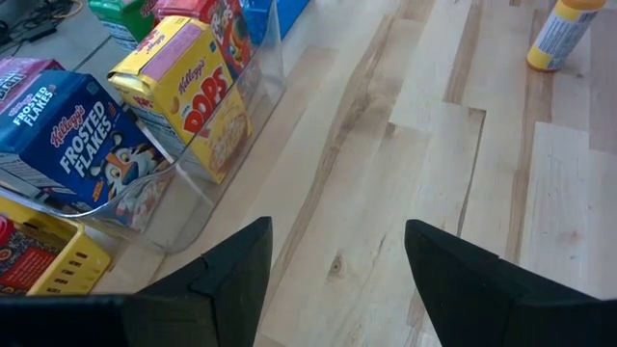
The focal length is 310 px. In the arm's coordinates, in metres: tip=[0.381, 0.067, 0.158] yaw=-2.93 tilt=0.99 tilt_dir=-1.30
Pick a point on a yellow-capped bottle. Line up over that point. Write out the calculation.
Yellow-capped bottle: at (565, 35)
Where the gripper would land: (344, 322)
Error right in the image ≈ 0.224 m
Error up in the image ≈ 0.234 m
Image right, in the arm's axes = (cos(yaw), sin(yaw)) = (cos(-2.93), sin(-2.93)) = (-0.978, -0.210)
Image up, in the arm's axes = (-sin(yaw), cos(yaw)) = (0.210, -0.978)
Move = error right * image right + error up * image up = 0.224 * (-0.978, -0.210) + 0.234 * (0.210, -0.978) = (-0.170, -0.276) m
Goal = tip + move = (0.381, 0.067) + (-0.170, -0.276) = (0.211, -0.209) m
Length of the move = sqrt((-0.170)^2 + (-0.276)^2) = 0.324 m
Lined up already (within 0.02 m)? 0.324 >= 0.02, so no
